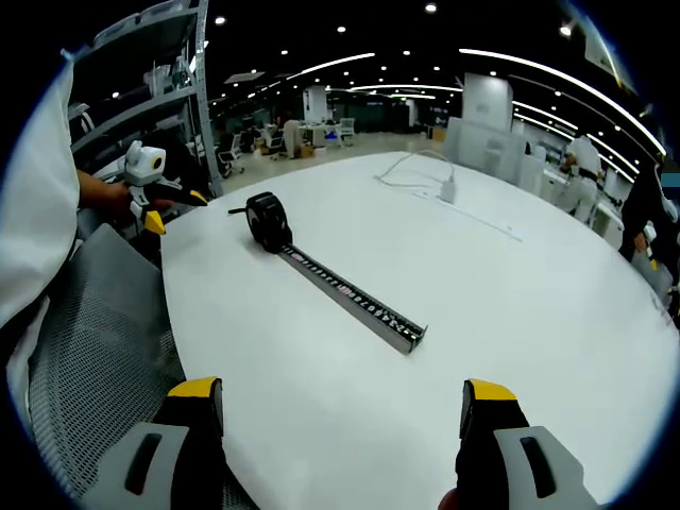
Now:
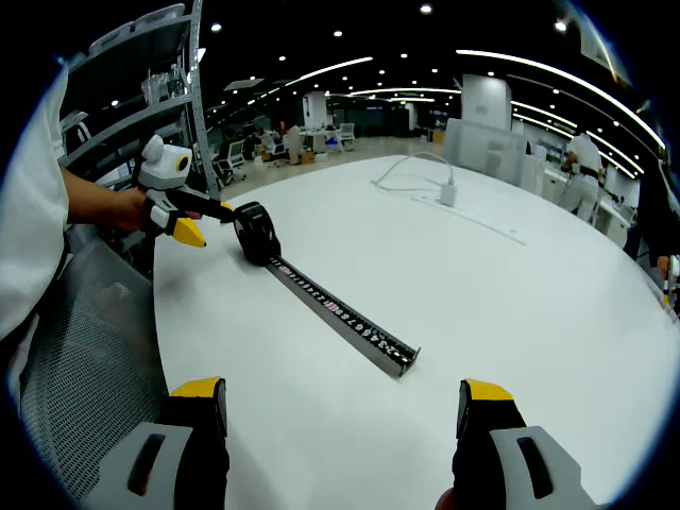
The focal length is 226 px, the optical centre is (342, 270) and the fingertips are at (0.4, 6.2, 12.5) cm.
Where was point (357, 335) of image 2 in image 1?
[370, 315]
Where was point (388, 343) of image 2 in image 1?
[398, 322]
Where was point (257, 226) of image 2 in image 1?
[271, 215]
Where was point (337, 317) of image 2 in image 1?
[350, 299]
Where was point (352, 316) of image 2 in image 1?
[364, 298]
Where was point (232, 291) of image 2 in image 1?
[243, 277]
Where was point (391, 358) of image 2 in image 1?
[401, 335]
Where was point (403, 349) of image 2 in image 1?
[411, 327]
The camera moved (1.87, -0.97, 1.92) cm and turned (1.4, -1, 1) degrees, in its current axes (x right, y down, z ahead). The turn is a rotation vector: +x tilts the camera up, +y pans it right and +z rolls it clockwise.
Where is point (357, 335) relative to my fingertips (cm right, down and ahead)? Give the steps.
Match in image 1: (370, 315)
Lens distortion: small
Without the rotation = (370, 315) rotated by (-1.4, 1, -1) degrees = (375, 320)
Parallax in x = 375 − 357 = 18 px
Pixels from centre = 375 − 342 = 33 px
Depth = (focal length × move right − pixels from centre × move ahead) / parallax = (226 × 1.87 − 33 × 1.92) / 18 = (422.62 − 63.36) / 18 = 359.26 / 18 = 20.0 cm
Right of the camera ≈ 1.3 cm
Down from the camera ≈ 5.9 cm
Offset = (right, down, depth) − fingertips = (1.3, 5.9, 20.0) − (0.4, 6.2, 12.5) = (0.9, -0.3, 7.5) cm
If I closed now, would that point be between the fingertips? no
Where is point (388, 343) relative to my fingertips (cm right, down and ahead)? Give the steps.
Match in image 1: (398, 322)
Lens distortion: small
Without the rotation = (398, 322) rotated by (-1.4, 1, -1) degrees = (404, 327)
Parallax in x = 404 − 388 = 16 px
Pixels from centre = 404 − 342 = 62 px
Depth = (focal length × move right − pixels from centre × move ahead) / parallax = (226 × 1.87 − 62 × 1.92) / 16 = (422.62 − 119.04) / 16 = 303.58 / 16 = 19.0 cm
Right of the camera ≈ 4.0 cm
Down from the camera ≈ 6.5 cm
Offset = (right, down, depth) − fingertips = (4.0, 6.5, 19.0) − (0.4, 6.2, 12.5) = (3.6, 0.3, 6.5) cm
If I closed now, would that point be between the fingertips? no
